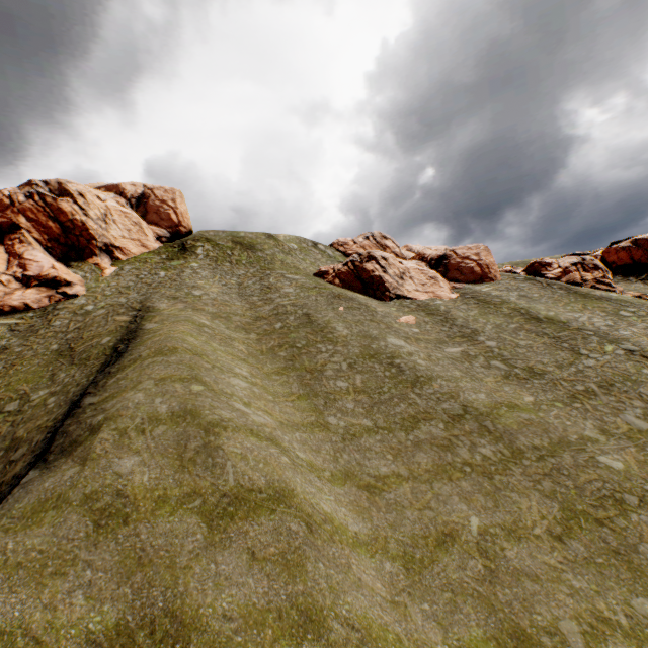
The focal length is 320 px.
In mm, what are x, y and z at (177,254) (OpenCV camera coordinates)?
(-20532, -9733, 45469)

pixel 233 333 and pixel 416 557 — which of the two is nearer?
pixel 416 557

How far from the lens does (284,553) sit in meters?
10.0

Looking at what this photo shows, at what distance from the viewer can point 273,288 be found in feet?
130

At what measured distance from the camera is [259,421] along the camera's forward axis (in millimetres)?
15711

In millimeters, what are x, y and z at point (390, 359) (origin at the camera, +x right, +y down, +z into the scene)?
(5034, 2728, 24594)

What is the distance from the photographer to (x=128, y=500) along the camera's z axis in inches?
411

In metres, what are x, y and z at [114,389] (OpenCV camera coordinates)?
(-10.65, 3.33, 16.50)

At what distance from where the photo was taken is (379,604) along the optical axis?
33.1 feet

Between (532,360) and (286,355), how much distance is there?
19.4 m

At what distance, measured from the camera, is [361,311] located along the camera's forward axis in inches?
1328

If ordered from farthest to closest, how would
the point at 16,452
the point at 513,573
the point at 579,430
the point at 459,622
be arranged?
the point at 579,430, the point at 16,452, the point at 513,573, the point at 459,622

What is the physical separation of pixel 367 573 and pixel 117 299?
111 ft

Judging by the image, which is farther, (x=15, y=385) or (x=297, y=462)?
(x=15, y=385)

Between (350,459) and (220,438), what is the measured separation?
6.71m

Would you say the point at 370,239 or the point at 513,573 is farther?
the point at 370,239

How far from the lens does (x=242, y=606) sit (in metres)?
8.59

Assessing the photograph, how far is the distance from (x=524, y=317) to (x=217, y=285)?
33816 mm

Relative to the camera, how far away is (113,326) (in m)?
27.6

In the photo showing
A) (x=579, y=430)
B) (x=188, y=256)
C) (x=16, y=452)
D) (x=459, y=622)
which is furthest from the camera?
(x=188, y=256)

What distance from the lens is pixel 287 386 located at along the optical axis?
21.7m

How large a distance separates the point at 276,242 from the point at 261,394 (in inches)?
1612

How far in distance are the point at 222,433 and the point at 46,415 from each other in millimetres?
12957
